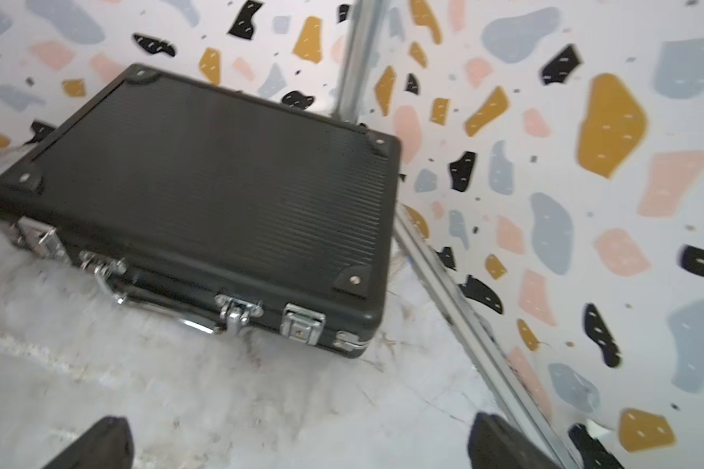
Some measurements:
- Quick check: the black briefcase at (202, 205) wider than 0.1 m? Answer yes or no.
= yes
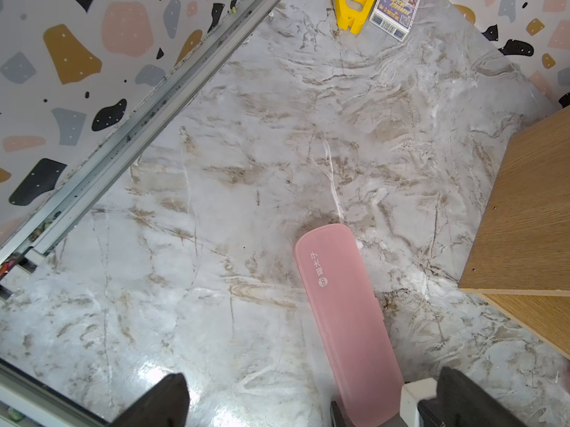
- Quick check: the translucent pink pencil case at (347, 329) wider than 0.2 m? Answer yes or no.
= no
